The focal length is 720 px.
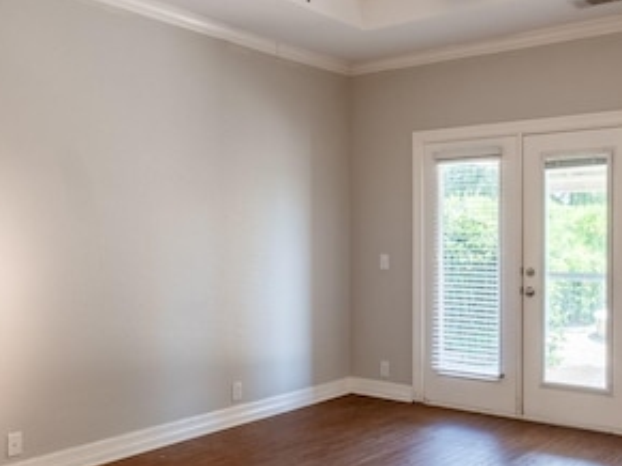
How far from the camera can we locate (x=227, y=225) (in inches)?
210

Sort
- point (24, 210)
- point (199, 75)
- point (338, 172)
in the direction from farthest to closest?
point (338, 172) → point (199, 75) → point (24, 210)

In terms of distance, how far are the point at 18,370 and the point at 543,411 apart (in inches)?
137

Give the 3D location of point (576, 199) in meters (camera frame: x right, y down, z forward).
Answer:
(1.90, -0.24, 4.96)

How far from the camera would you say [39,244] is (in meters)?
4.34

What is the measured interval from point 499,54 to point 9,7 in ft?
10.7

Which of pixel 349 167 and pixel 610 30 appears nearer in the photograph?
pixel 610 30

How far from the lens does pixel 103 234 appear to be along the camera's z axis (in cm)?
462

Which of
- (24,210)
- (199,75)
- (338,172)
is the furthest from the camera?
(338,172)

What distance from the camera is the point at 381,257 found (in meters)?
6.15

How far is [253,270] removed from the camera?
5507mm

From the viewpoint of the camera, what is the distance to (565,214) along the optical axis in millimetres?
5009

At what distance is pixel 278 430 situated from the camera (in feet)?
16.9

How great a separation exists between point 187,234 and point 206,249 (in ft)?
0.63

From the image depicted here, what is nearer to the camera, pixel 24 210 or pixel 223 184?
pixel 24 210

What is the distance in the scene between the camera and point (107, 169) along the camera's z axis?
4659mm

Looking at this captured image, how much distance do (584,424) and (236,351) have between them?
102 inches

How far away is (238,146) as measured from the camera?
17.8ft

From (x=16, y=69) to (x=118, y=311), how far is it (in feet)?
4.89

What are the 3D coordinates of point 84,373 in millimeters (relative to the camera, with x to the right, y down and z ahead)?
(-1331, 848, 4498)

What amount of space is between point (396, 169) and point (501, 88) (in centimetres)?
113

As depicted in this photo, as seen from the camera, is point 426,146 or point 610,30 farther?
point 426,146

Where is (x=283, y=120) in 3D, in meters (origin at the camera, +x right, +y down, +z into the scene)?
(-0.19, -0.87, 5.78)
